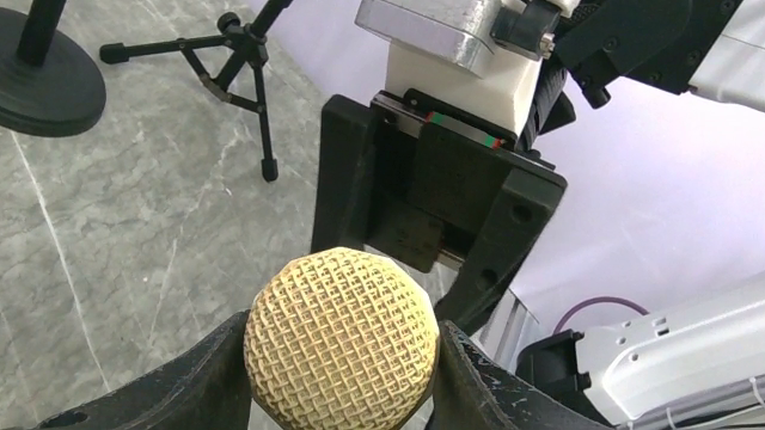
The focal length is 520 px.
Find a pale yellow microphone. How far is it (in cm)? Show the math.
Position in the image: (340, 336)
Endpoints: (246, 325), (433, 370)
Apparent span = sqrt((433 - 246)^2 + (370 - 325)^2) = 192 px
True span ≈ 4.0 cm
Distance = focal length * true span / apparent span = 520 * 4.0 / 192 = 10.8 cm
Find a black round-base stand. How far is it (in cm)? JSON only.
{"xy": [10, 67], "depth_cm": 35.4}
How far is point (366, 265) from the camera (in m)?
0.107
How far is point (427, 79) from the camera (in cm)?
19.8
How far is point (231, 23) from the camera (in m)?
0.463
